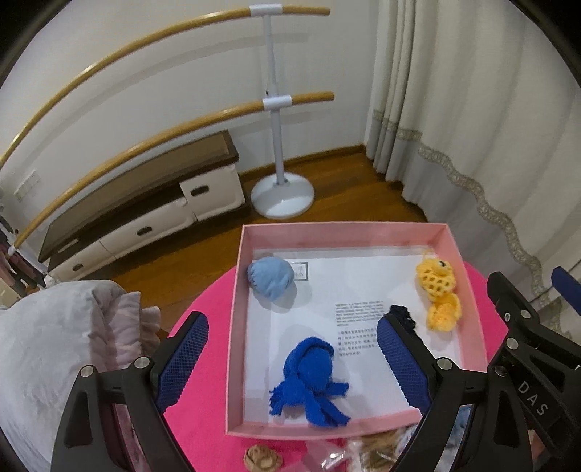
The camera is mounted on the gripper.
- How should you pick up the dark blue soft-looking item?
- Close the gripper gently around its thickest part and lift it slowly straight up.
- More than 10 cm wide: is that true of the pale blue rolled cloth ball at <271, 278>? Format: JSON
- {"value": false}
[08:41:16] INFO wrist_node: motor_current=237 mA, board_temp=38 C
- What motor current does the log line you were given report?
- The log line reports a motor current of 237 mA.
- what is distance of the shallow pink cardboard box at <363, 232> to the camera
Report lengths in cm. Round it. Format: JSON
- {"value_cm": 28}
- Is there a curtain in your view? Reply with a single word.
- Yes
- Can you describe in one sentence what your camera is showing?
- I see a shallow pink-edged box with a white inside holding a few soft-looking items, resting on a bright pink surface in a room with a curtain, a wooden floor and a wooden handrail.
